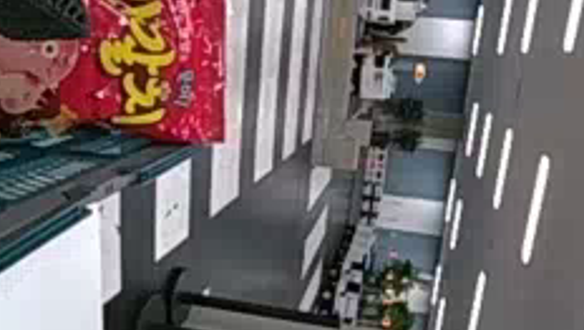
Okay, the spot at pixel x=512, y=34 versus the spot at pixel x=346, y=157: which one's closer to the camera? the spot at pixel x=346, y=157
Determine whether the spot at pixel x=376, y=84 is positioned at a distance of less than 41 feet from the camera. Yes
Is the spot at pixel x=283, y=71 more distant from the camera than 8 feet? Yes
For this image, is the camera closer to the spot at pixel x=502, y=258 or not, when compared with the spot at pixel x=310, y=26? No
What's the camera depth reading for the spot at pixel x=547, y=207? About 19.0 feet from the camera.
Based on this photo, what's the distance between the spot at pixel x=547, y=207 and the spot at pixel x=376, y=84? Straight line: 13.5 feet.
Let me check the distance from the spot at pixel x=310, y=26 to the spot at pixel x=283, y=71. About 3.7 feet apart.
